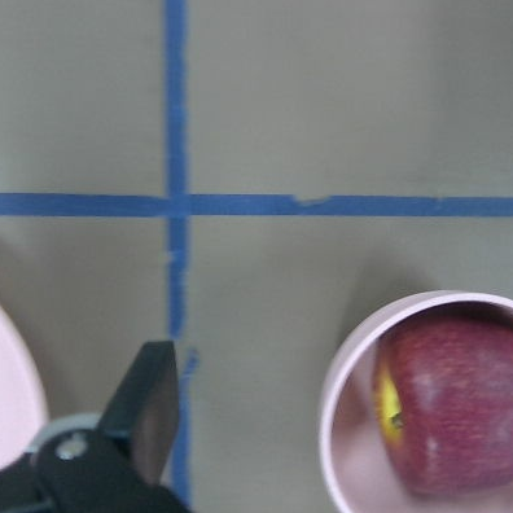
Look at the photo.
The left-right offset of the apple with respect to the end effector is 4.3 centimeters to the right.
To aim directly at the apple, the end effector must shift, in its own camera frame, down.
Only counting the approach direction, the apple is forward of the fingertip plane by 7.4 centimeters.
